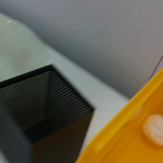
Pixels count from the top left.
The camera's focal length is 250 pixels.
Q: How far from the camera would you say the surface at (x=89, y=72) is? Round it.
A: 0.46 m
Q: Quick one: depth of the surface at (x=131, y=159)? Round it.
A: 0.32 m
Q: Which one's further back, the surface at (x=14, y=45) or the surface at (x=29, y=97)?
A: the surface at (x=14, y=45)
